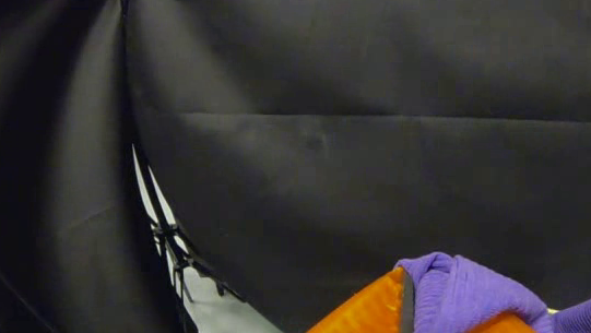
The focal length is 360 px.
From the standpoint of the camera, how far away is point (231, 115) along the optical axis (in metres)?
0.53

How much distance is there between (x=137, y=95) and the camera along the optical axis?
0.54 m

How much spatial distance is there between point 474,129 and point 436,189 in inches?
5.16

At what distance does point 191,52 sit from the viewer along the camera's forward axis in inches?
19.72

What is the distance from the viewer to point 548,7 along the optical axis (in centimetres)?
37.5

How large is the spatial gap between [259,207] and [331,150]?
0.17 metres

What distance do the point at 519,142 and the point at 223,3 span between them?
1.744 ft

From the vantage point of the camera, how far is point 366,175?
1.797ft

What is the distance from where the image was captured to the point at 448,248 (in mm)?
591

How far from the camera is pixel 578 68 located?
39.5cm

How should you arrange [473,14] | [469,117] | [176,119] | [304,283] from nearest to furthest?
[473,14], [469,117], [176,119], [304,283]

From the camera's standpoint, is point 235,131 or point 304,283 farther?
point 304,283

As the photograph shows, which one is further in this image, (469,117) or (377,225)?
(377,225)

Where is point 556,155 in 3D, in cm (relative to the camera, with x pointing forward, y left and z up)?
(45.9, -42.5, 0.6)

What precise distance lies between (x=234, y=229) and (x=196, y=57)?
0.34 meters

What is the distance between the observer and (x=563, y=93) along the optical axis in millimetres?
420

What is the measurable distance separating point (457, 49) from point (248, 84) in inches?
12.63

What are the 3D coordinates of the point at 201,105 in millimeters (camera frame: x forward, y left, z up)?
(531, 152, 100)

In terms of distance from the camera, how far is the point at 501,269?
0.59 metres

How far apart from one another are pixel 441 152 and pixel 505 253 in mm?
290

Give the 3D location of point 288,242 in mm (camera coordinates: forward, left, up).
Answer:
(629, 19, -157)

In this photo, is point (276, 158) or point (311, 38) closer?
point (311, 38)

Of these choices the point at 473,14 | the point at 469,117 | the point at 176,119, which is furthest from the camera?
the point at 176,119
